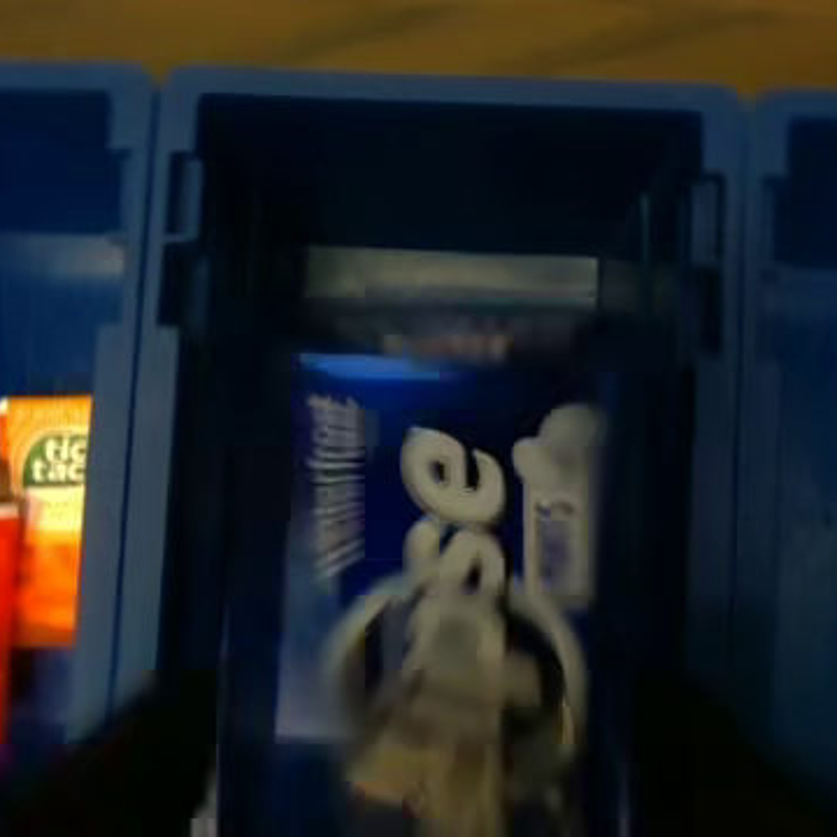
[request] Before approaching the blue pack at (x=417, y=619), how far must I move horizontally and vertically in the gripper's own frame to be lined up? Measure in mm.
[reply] 6 millimeters left and 51 millimeters down
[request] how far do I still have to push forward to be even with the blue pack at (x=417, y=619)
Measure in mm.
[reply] 63 millimeters
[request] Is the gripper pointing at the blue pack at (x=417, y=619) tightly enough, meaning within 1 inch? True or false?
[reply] false
